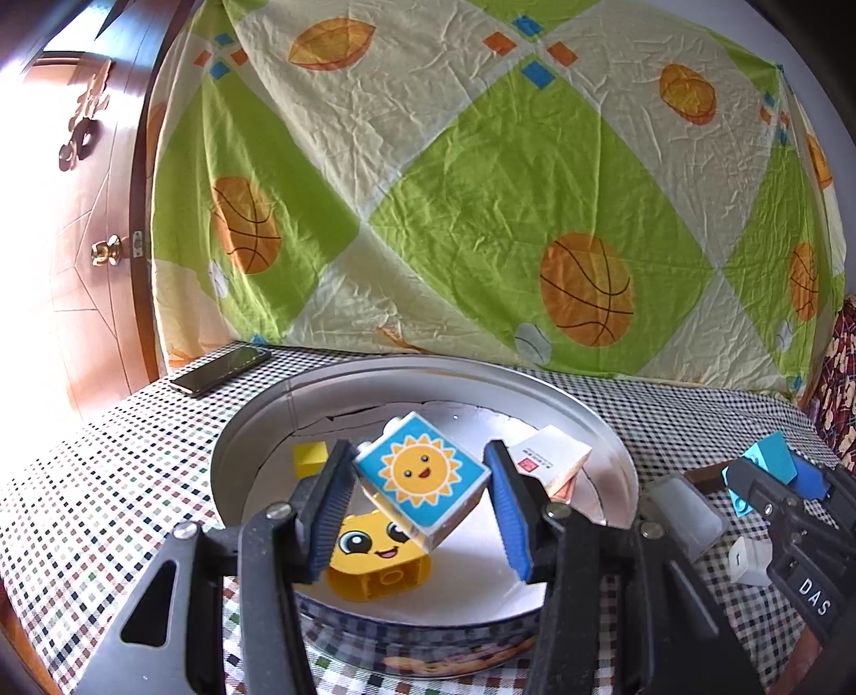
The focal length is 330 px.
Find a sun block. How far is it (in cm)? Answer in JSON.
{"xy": [423, 484], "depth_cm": 10.2}
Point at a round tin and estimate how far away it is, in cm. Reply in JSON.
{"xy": [257, 444], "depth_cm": 23.0}
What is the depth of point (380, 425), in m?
0.312
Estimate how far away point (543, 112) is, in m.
0.309
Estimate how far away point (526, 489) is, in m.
0.088
